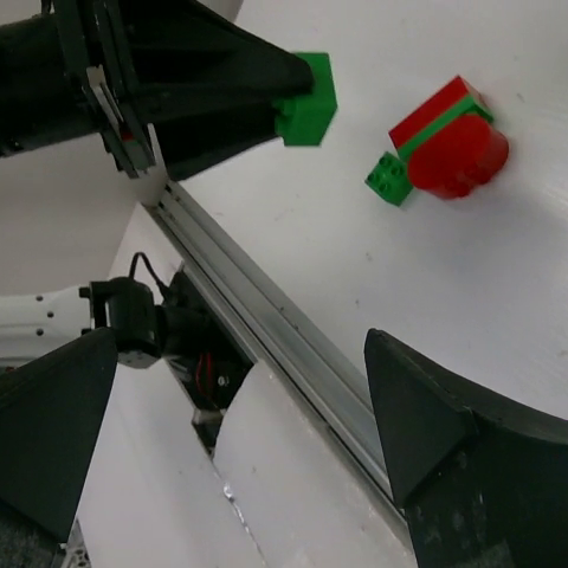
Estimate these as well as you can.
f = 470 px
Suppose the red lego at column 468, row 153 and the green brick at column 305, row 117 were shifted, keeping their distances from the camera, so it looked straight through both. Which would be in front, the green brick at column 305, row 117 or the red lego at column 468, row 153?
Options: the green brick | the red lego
the green brick
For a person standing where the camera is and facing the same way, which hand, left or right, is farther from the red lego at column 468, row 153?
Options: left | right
left
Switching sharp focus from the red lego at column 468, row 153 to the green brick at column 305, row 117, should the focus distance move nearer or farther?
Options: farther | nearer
nearer
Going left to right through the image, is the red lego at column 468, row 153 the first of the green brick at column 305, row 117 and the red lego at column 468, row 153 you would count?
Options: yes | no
no
